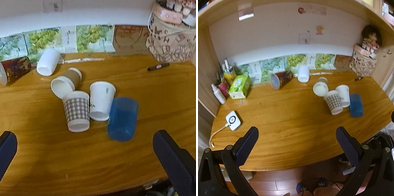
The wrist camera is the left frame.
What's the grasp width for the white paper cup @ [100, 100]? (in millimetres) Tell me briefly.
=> 59 mm
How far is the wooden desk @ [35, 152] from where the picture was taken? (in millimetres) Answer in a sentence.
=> The wooden desk @ [35, 152] sits about 360 mm away.
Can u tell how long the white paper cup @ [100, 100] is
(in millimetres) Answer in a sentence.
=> I make the white paper cup @ [100, 100] about 106 mm.
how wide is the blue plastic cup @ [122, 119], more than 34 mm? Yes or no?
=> yes
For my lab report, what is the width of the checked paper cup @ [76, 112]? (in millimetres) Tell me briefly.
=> Something like 59 mm.
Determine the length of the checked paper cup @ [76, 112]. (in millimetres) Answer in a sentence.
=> It's about 104 mm long.
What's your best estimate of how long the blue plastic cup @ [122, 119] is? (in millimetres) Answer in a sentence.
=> I'd say 111 mm.
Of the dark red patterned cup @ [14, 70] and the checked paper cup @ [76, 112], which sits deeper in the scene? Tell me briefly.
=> The dark red patterned cup, by depth.
